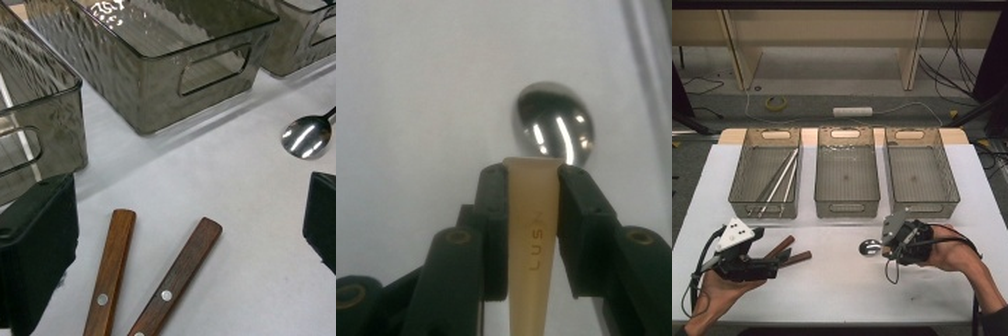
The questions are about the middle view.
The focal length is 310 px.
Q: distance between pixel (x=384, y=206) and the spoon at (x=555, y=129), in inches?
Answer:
Looks like 3.7 in.
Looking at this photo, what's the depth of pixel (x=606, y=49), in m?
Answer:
Depth: 0.174 m.
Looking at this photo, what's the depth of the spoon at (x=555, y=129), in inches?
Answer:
6.4 in, roughly.
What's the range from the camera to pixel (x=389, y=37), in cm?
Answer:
That's 15.5 cm.
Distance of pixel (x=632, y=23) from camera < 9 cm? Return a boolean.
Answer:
False
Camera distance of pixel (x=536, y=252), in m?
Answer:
Pixel (x=536, y=252) sits about 0.081 m away.
